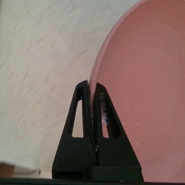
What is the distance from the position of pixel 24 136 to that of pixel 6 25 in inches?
6.96

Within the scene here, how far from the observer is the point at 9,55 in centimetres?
23.9

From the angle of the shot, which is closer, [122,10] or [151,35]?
[151,35]

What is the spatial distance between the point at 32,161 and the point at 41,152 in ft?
0.088

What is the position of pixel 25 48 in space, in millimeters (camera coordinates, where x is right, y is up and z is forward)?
(-100, 66, 242)

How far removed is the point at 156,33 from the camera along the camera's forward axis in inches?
7.26

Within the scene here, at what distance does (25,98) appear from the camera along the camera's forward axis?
25.3 centimetres

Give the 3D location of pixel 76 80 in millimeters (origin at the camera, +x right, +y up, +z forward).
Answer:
(-25, 19, 259)

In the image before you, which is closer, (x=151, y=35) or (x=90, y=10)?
(x=151, y=35)

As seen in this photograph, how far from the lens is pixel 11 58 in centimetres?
24.0

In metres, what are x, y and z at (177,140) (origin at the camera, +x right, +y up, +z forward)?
(0.101, -0.057, 0.212)

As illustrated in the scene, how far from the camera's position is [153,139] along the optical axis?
0.199m

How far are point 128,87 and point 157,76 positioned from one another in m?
0.041

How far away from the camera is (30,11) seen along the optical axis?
23.7 centimetres

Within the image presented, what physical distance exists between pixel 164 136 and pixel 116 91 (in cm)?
8.9

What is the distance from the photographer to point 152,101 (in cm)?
19.9

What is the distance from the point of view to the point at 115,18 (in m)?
0.253

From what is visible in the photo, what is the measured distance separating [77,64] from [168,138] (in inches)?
6.18

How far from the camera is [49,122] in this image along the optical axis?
0.877ft

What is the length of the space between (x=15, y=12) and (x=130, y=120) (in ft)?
0.708
